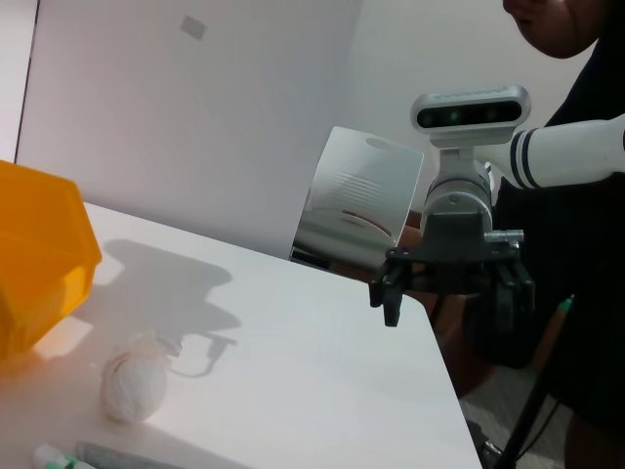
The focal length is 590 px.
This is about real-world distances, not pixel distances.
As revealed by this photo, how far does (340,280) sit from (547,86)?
5.439 feet

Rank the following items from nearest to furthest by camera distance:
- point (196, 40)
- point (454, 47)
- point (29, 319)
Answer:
1. point (29, 319)
2. point (196, 40)
3. point (454, 47)

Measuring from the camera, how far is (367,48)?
7.027 feet

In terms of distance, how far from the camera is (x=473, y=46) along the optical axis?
210.1 cm

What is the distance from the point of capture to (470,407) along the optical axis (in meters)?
1.862

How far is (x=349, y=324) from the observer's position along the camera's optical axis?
2.274ft

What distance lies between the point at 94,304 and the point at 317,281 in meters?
0.311

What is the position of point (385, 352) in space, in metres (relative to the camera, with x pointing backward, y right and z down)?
(-0.655, 0.087, 0.127)

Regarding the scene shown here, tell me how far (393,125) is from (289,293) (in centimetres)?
158.5

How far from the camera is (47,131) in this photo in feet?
2.641

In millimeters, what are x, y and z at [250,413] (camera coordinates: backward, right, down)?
(-481, -45, 142)

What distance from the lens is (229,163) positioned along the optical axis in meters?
0.819

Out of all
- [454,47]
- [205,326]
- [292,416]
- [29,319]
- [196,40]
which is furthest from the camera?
[454,47]

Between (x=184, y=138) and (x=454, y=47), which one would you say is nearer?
(x=184, y=138)

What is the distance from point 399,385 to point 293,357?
0.111m

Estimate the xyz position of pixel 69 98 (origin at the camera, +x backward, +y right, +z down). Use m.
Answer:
(-0.792, -0.311, -0.184)

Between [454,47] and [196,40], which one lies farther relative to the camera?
[454,47]

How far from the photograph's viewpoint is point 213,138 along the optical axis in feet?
2.653

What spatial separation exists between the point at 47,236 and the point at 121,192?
1.068ft

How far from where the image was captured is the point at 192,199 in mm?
837

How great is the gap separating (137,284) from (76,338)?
13.1 cm

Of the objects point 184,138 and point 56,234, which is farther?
point 184,138

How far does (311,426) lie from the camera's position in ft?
1.603
